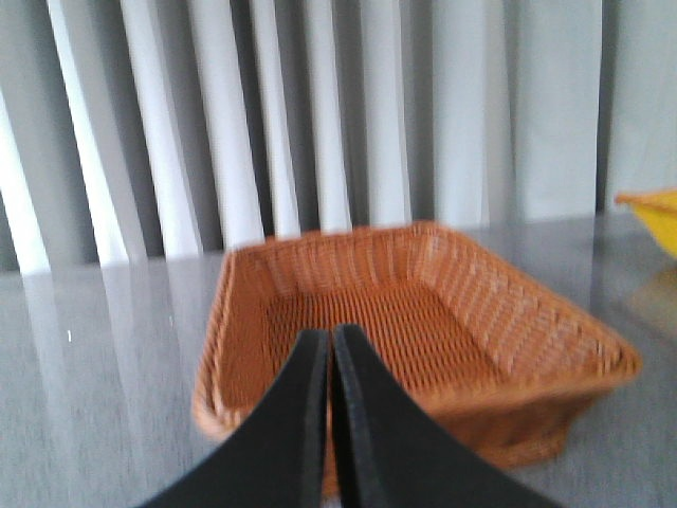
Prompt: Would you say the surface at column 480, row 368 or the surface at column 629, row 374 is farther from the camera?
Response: The surface at column 480, row 368.

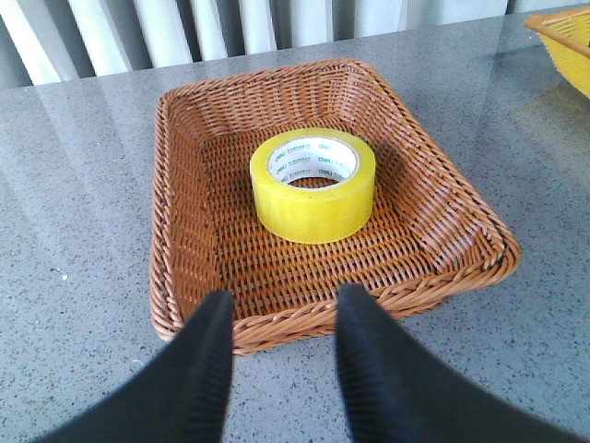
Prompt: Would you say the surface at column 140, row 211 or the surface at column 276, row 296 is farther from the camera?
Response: The surface at column 140, row 211.

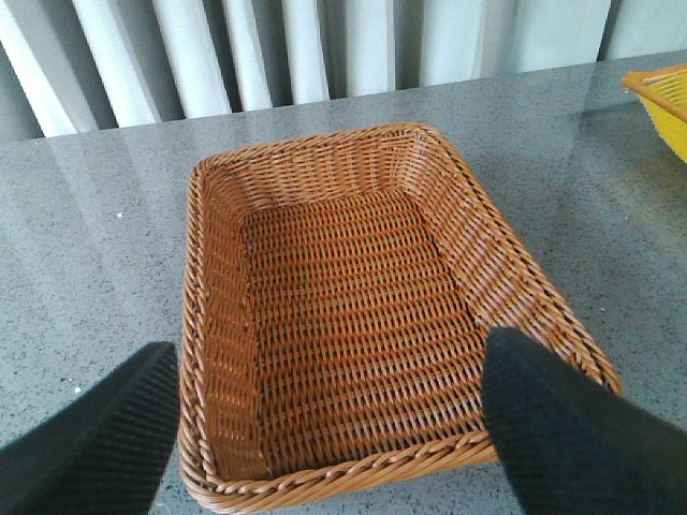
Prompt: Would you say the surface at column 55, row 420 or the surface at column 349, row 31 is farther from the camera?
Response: The surface at column 349, row 31.

